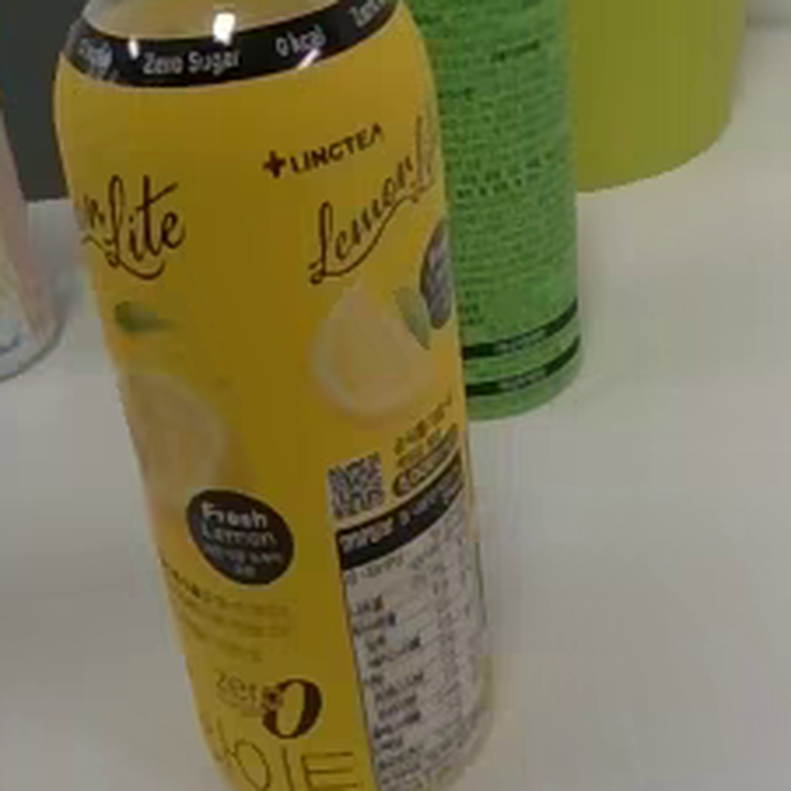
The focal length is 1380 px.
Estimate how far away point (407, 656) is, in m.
0.26
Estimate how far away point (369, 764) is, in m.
0.27
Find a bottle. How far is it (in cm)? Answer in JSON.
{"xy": [253, 159], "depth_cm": 20.6}
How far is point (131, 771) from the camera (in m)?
0.30
